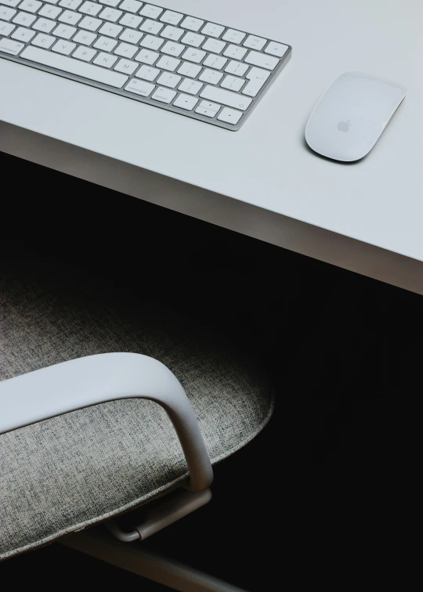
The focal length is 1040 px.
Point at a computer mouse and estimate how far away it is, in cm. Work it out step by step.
Location: (352, 116)
Endpoints: (315, 151), (389, 81)
Size in the image = sqrt((389 - 315)^2 + (151 - 81)^2) = 102 px
Real size: about 8.3 cm
Depth = focal length * real size / size in the image = 1040 * 8.3 / 102 = 84.6 cm
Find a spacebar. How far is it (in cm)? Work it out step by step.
Location: (74, 66)
Endpoints: (23, 51), (124, 82)
Size in the image = sqrt((124 - 23)^2 + (82 - 51)^2) = 106 px
Real size: about 9.0 cm
Depth = focal length * real size / size in the image = 1040 * 9.0 / 106 = 88.3 cm
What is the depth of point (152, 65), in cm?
87.0
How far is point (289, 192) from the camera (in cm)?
80.0
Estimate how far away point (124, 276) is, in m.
1.013
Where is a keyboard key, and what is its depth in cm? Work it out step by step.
Location: (225, 98)
Endpoints: (201, 91), (250, 104)
Size in the image = sqrt((250 - 201)^2 + (104 - 91)^2) = 51 px
Real size: about 4.1 cm
Depth = focal length * real size / size in the image = 1040 * 4.1 / 51 = 83.6 cm
